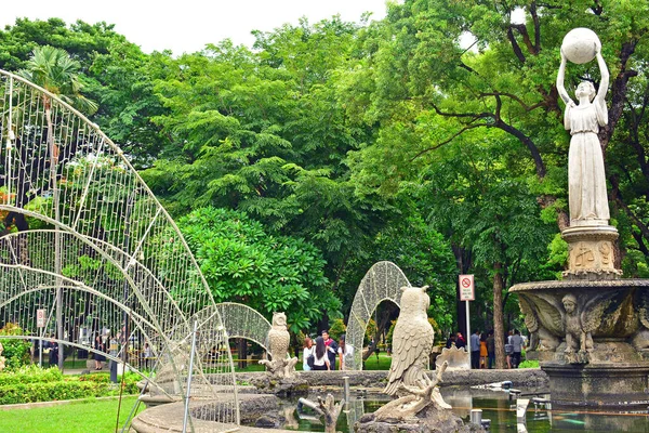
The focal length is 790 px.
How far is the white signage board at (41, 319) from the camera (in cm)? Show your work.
Edges: (41, 308), (41, 328)
True size ≈ 39.6 cm
Size in the image = 328 - 308 = 20 px
Distance from the camera = focal length * true size / size in the image = 790 * 39.6 / 20 = 1564.2 cm
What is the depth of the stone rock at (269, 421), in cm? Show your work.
Edges: (255, 422), (281, 422)
True size ≈ 36.6 cm
Size in the image = 281 - 255 = 26 px
Distance from the camera = focal length * true size / size in the image = 790 * 36.6 / 26 = 1112.1 cm
